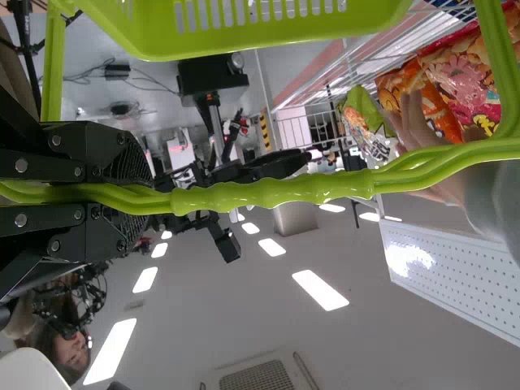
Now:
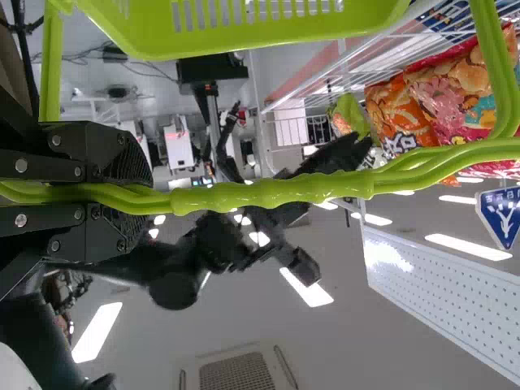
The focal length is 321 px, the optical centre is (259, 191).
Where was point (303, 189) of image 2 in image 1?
moved
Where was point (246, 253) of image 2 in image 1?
moved
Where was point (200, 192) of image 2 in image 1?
moved
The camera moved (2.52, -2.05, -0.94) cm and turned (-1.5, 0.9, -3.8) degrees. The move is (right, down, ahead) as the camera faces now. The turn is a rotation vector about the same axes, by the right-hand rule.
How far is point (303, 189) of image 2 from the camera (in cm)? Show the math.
Match in image 1: it moved, so can't triangulate
Estimated depth ≈ 14.4 cm
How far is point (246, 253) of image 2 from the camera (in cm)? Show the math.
Match in image 1: it moved, so can't triangulate
Estimated depth ≈ 45.1 cm
